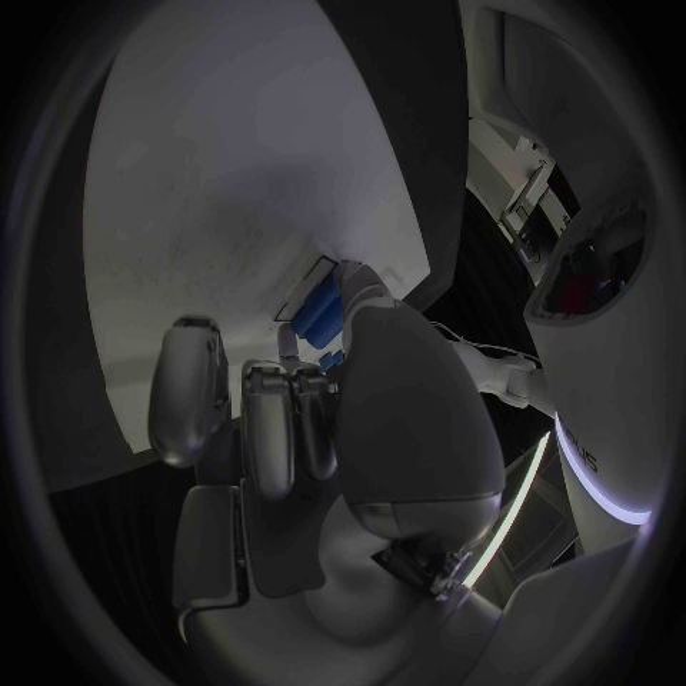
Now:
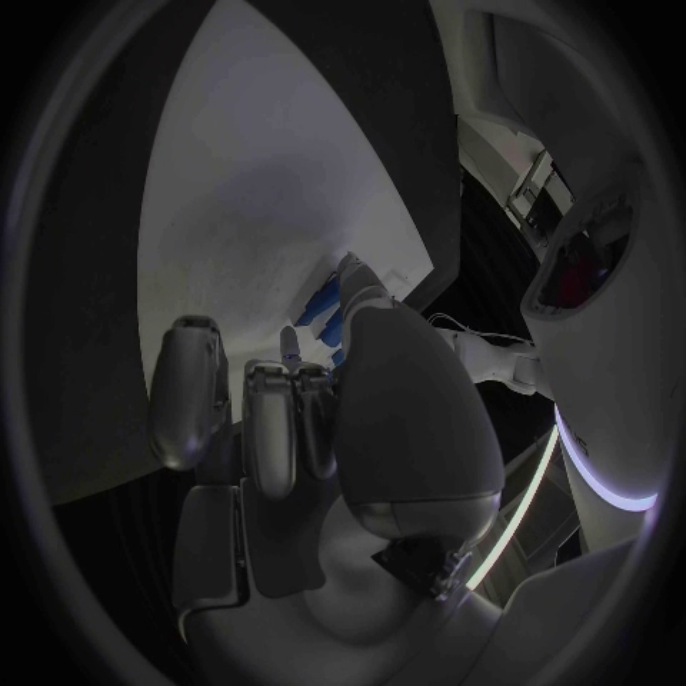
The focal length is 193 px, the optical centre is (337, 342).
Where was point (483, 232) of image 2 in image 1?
[476, 244]
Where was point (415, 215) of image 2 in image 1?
[418, 209]
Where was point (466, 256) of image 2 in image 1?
[458, 267]
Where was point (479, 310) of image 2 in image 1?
[470, 322]
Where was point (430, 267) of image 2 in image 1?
[427, 271]
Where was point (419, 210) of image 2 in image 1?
[423, 205]
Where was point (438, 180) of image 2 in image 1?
[444, 174]
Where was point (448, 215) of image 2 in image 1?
[450, 216]
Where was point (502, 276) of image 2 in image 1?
[493, 288]
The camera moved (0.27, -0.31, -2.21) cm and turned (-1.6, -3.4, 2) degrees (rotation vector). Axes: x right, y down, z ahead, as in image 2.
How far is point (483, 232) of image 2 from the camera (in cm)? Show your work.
Same point in image 1: (476, 244)
Lens distortion: too large to triangulate
Depth ~ 94.8 cm
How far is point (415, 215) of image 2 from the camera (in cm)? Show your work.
Same point in image 1: (418, 209)
Lens distortion: too large to triangulate
Depth ~ 16.6 cm
